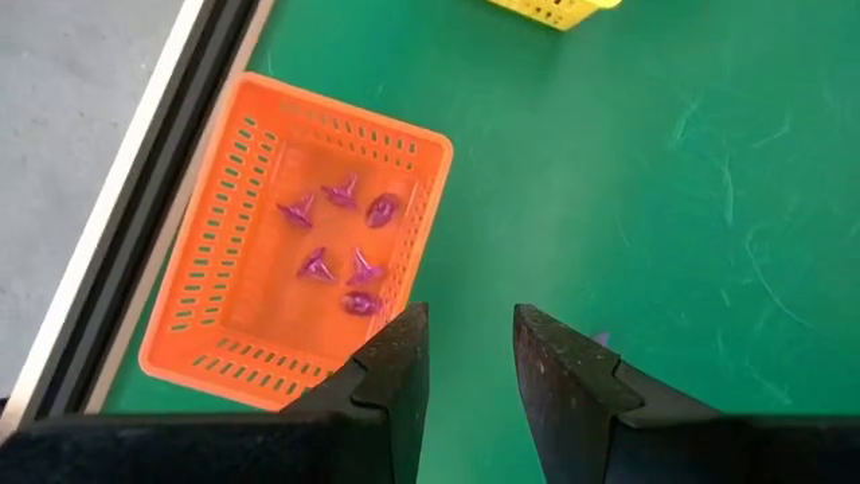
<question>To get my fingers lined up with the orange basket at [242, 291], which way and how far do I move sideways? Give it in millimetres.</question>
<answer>About 124 mm left, I think.</answer>
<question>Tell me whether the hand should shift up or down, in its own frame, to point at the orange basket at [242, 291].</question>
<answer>You'd move down.</answer>
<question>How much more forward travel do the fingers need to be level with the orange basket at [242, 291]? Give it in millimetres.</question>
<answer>Approximately 136 mm.</answer>
